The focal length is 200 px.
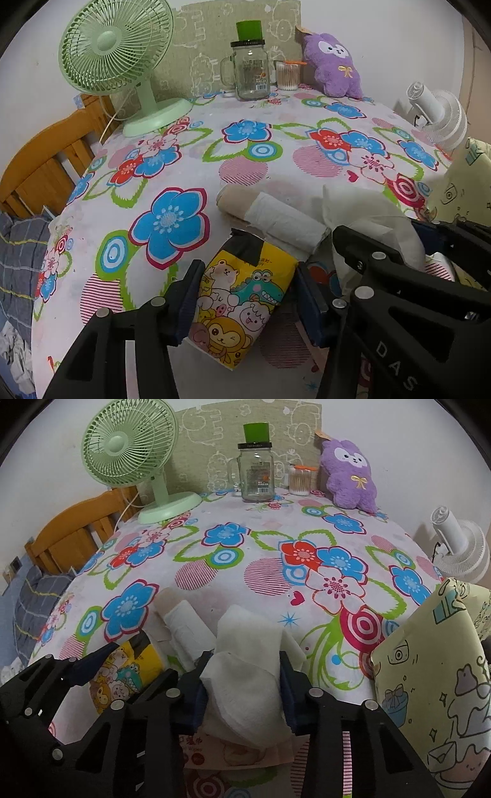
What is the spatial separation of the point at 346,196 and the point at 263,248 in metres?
0.063

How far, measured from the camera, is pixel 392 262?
6.1cm

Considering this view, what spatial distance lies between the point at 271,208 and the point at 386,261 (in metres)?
0.097

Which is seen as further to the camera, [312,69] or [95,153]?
[95,153]

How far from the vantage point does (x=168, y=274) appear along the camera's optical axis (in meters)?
0.136

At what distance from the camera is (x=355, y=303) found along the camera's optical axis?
48 mm

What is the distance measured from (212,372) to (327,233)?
12.3cm

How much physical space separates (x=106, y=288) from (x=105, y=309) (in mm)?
98

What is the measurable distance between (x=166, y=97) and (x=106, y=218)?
0.417 metres

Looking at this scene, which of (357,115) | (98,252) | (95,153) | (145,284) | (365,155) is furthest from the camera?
(95,153)

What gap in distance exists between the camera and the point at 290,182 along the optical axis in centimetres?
19.3

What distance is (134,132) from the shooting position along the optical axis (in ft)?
1.138

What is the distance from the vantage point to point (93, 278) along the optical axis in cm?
13.4

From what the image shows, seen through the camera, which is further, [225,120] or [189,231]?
[225,120]

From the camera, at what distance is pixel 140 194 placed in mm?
208

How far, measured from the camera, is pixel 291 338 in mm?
96

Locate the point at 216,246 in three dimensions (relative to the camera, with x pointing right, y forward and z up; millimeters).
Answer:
(-23, 151, -37)

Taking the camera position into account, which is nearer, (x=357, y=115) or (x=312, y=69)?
(x=357, y=115)

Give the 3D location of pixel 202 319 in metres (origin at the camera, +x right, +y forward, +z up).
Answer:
(-0.023, 0.087, -0.063)

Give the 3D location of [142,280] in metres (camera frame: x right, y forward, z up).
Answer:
(-0.084, 0.133, -0.064)

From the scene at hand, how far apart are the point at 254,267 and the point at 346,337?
6.4 centimetres

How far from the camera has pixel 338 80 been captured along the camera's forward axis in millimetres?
370

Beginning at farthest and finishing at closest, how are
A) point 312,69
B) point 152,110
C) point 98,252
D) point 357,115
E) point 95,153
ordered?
1. point 95,153
2. point 312,69
3. point 152,110
4. point 357,115
5. point 98,252
